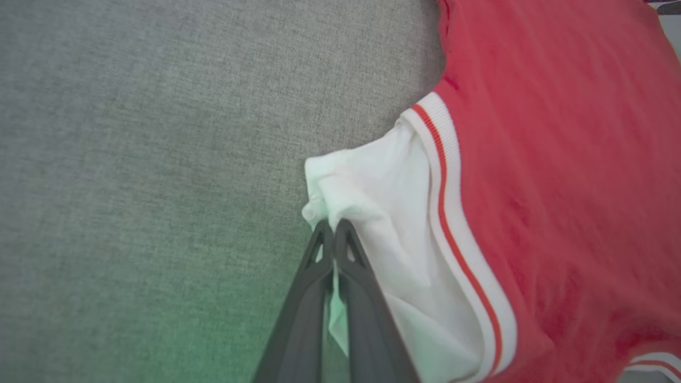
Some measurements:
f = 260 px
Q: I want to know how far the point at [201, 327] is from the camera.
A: Close to 8.8 cm.
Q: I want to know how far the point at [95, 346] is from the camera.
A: Close to 7.9 cm.
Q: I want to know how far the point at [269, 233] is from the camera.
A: Close to 9.8 cm.
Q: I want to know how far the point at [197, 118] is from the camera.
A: Close to 9.8 cm.
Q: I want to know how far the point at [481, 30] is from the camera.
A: Close to 14.0 cm.
